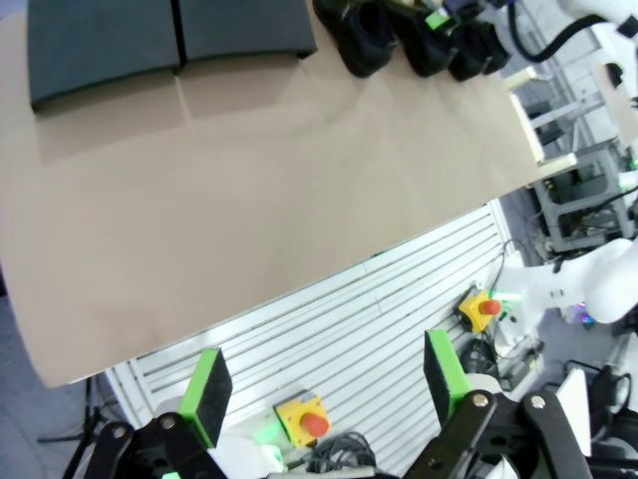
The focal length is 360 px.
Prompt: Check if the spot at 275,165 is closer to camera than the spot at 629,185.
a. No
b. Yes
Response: b. Yes

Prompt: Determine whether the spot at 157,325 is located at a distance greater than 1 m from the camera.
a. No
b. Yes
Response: a. No

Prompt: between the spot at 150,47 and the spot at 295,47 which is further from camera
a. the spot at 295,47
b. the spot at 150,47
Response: a. the spot at 295,47

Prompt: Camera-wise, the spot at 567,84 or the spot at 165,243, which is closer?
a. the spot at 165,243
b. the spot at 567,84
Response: a. the spot at 165,243

